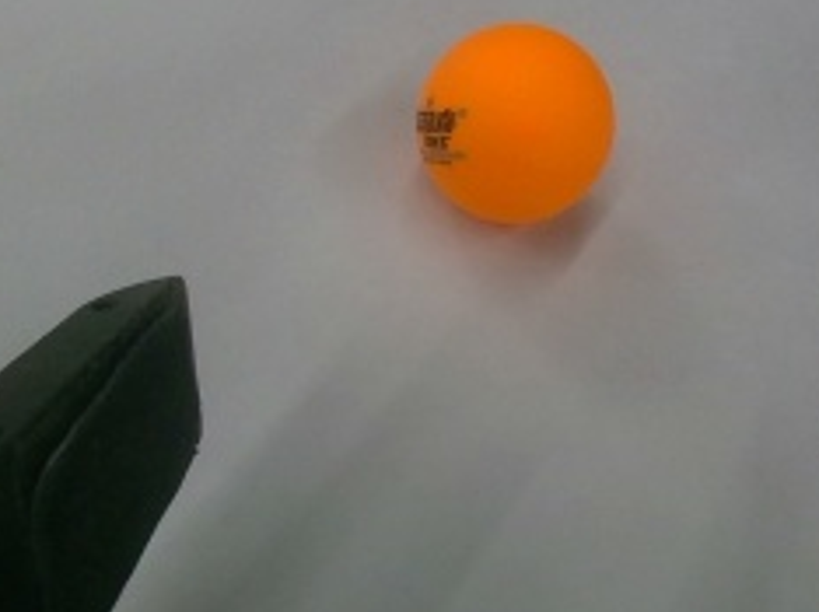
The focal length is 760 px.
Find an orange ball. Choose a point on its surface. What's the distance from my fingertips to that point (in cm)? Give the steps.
Where the fingertips would meet: at (507, 309), depth ≈ 11.2 cm
Orange ball: at (516, 99), depth ≈ 13.7 cm
Ahead = object depth - fingertip depth = 13.7 - 11.2 = 2.5 cm
Right of the fingertips ≈ 0.4 cm
Down from the fingertips ≈ -3.7 cm
Total distance = √(ahead² + right² + down²) = √(2.5² + 0.4² + (-3.7)²) = 4.5 cm
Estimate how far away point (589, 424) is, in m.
0.143
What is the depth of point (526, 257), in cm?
16.2
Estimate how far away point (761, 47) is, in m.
0.217
